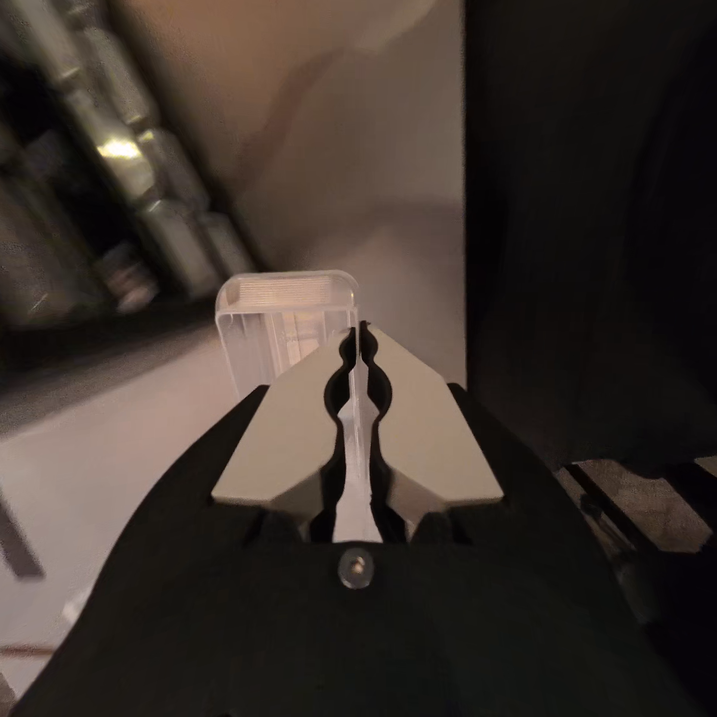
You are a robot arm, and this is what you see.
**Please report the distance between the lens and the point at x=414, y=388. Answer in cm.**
9.3 cm

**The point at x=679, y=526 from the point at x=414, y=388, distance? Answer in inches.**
63.2 in

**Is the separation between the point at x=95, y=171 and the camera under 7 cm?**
No

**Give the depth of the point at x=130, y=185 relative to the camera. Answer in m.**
0.162 m

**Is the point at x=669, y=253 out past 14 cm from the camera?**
Yes

